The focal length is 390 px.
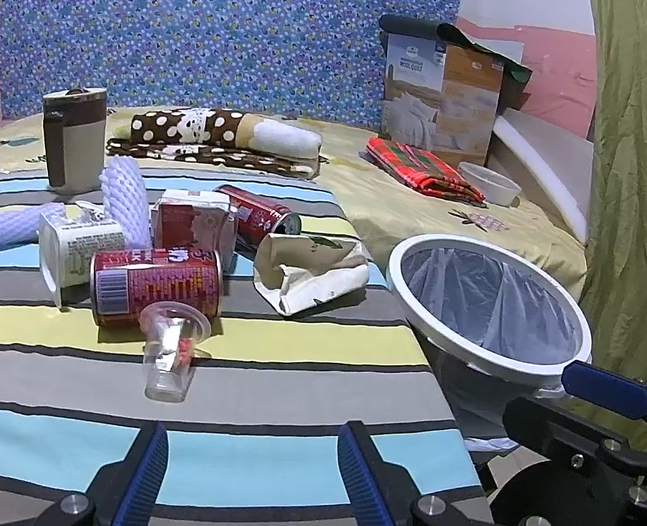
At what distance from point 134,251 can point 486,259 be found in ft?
1.374

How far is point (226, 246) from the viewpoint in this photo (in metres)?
0.312

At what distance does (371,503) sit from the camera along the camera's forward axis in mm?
78

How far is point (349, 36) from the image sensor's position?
1.438m

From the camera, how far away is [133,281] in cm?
21.6

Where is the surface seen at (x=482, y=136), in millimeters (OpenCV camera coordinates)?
(638, -510, 1377)

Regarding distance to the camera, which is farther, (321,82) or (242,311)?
(321,82)

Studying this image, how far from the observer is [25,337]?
7.87 inches

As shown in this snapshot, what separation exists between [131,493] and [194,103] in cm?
158.5

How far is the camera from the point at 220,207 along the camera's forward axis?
0.875 feet

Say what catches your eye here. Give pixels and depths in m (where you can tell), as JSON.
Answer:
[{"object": "crumpled paper bag", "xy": [310, 268], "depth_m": 0.323}, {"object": "clear plastic cup", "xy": [173, 353]}, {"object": "white tub", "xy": [78, 249], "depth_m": 0.236}, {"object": "red can", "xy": [155, 288], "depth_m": 0.222}, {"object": "red carton", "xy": [190, 221], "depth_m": 0.266}]

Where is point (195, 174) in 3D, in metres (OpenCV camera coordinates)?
(-0.181, -0.133, 0.533)

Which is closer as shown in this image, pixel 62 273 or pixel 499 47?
pixel 62 273

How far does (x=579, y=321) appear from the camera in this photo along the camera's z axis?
0.360 metres

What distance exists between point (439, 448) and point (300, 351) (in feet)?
0.373

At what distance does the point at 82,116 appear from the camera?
1.239ft

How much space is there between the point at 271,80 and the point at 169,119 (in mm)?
771

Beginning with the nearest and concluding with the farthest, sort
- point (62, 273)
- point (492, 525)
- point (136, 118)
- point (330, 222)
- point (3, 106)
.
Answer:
point (492, 525)
point (62, 273)
point (330, 222)
point (136, 118)
point (3, 106)
